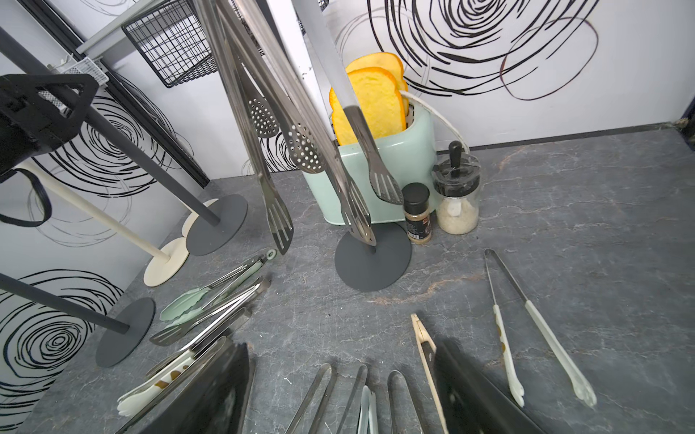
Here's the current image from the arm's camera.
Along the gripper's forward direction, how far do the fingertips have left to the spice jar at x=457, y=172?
26 centimeters

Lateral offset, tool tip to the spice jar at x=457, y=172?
right by 16 centimeters

